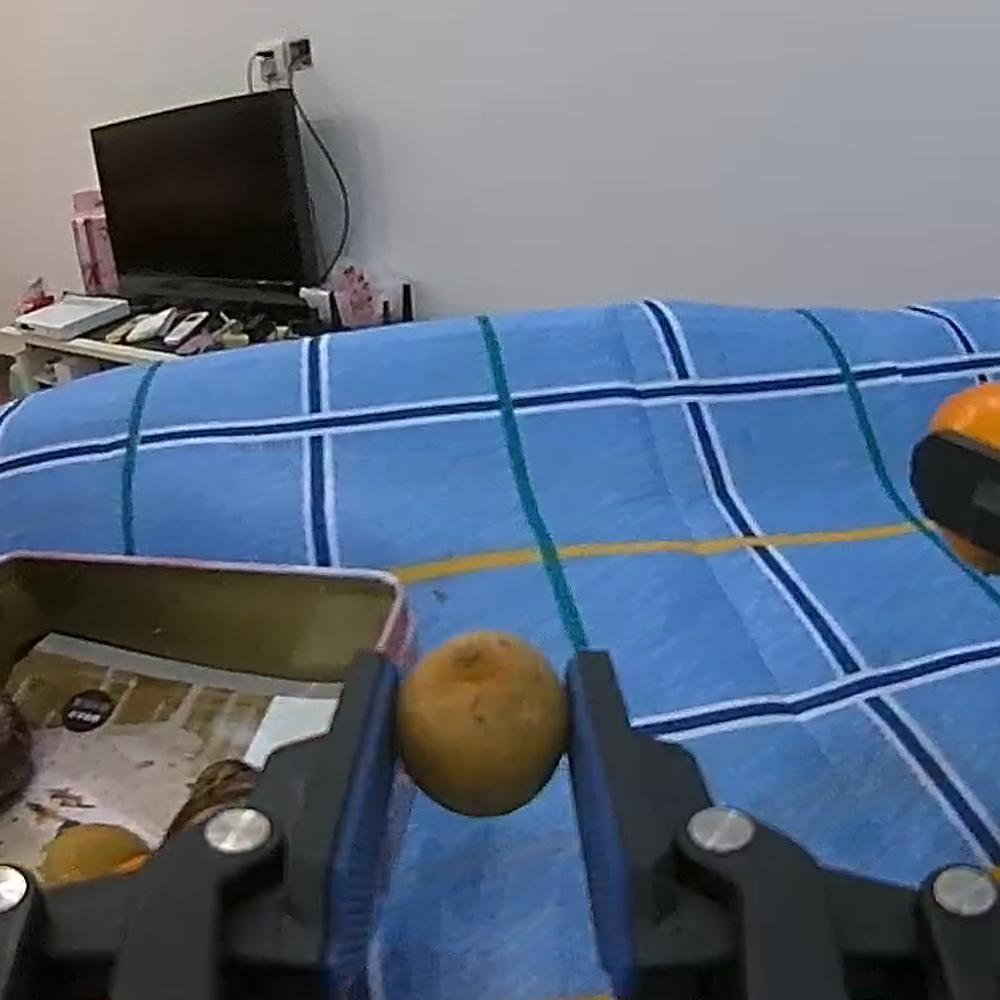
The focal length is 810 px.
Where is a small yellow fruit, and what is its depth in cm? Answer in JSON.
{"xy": [485, 717], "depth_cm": 10.5}
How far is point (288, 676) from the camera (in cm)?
24.5
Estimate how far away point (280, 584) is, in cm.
22.5
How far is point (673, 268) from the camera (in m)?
1.370
